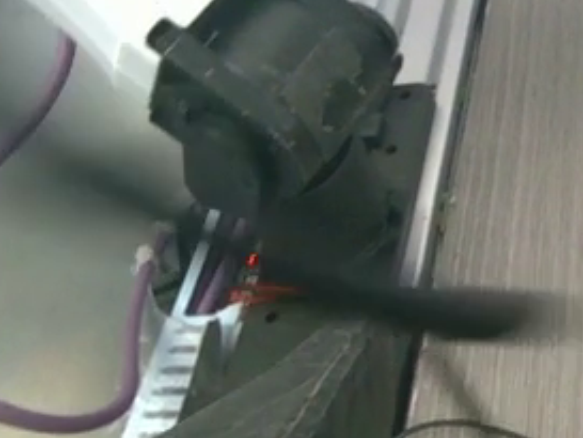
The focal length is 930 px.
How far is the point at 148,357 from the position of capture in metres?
0.473

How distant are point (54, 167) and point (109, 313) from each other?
0.130 metres

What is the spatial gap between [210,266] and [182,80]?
0.530 ft

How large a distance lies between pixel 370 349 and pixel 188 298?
36.9 centimetres

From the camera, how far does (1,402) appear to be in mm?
477

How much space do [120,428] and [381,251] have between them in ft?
0.471

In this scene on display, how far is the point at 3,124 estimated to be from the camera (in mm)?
644

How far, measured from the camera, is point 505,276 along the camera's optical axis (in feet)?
1.374

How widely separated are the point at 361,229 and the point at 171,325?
11.0 centimetres

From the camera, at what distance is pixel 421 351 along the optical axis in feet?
1.355

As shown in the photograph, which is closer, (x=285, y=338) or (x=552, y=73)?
(x=285, y=338)

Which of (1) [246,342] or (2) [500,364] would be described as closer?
(2) [500,364]

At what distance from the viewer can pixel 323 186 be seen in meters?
0.403

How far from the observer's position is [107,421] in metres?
0.452

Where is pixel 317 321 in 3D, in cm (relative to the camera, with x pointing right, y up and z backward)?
(1.3, -4.7, -43.6)

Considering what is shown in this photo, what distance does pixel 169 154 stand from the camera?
56.2 cm

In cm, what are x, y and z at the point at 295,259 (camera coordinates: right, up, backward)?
(0.4, -1.9, -43.5)

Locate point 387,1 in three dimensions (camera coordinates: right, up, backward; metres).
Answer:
(0.060, 0.135, -0.576)

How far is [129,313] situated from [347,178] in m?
0.142

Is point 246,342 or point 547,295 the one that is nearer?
point 547,295

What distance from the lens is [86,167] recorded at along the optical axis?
1.910ft

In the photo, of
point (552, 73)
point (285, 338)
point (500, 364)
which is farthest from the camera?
point (552, 73)

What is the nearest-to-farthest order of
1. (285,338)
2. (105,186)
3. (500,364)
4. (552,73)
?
(500,364) → (285,338) → (552,73) → (105,186)
